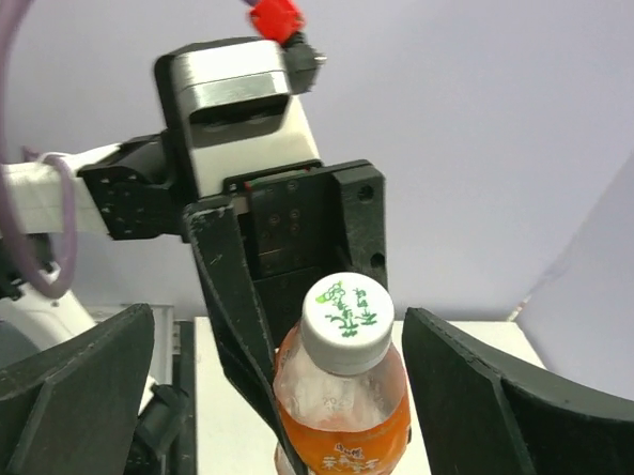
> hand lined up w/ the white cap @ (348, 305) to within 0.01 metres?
No
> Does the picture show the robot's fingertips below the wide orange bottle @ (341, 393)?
No
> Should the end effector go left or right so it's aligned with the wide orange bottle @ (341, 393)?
Right
